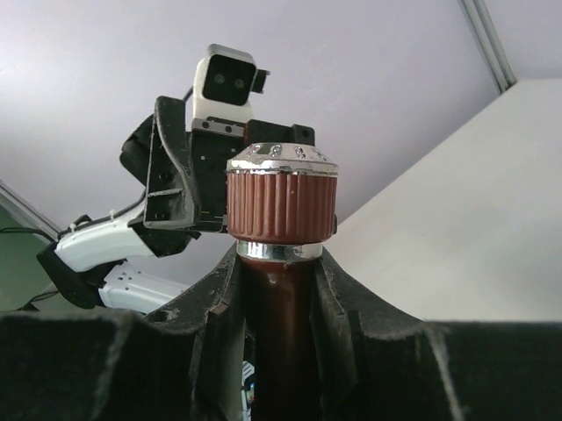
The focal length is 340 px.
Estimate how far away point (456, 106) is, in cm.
83.7
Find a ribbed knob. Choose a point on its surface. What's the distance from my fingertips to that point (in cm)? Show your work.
Where the fingertips would meet: pixel (279, 249), depth ≈ 14.9 cm
Ribbed knob: pixel (282, 183), depth ≈ 10.8 cm
Forward = object depth − fingertip depth = 10.8 − 14.9 = -4.1 cm
Right of the fingertips ≈ 0.1 cm
Down from the fingertips ≈ -2.5 cm
Distance = √(forward² + right² + down²) = √((-4.1)² + 0.1² + (-2.5)²) = 4.8 cm
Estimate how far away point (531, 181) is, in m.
0.532
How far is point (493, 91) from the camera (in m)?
0.845
